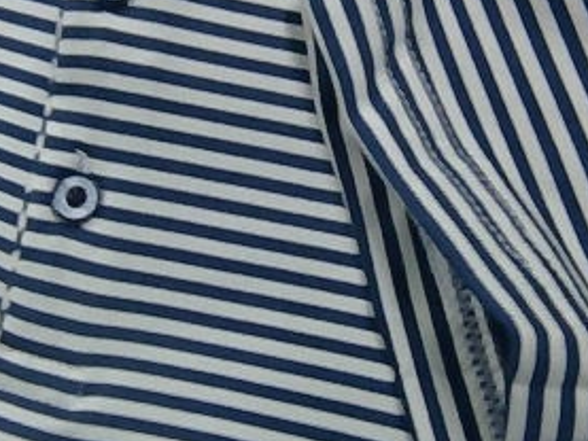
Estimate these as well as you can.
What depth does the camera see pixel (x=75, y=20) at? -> About 21.9 cm.
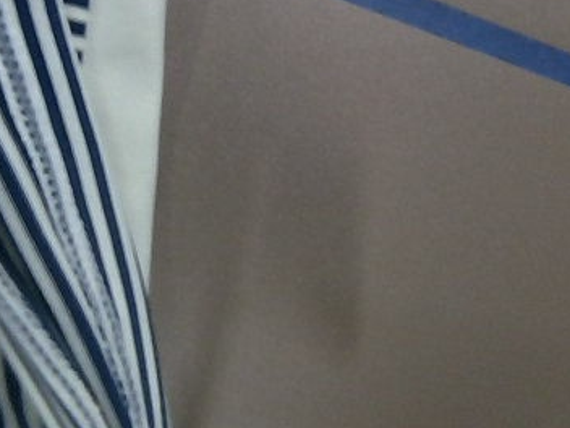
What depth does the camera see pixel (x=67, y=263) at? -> About 15.4 cm.
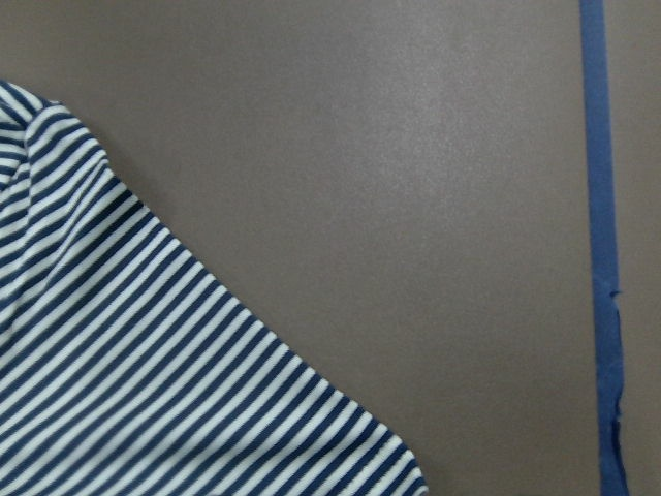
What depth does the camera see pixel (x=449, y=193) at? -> About 18.9 cm.
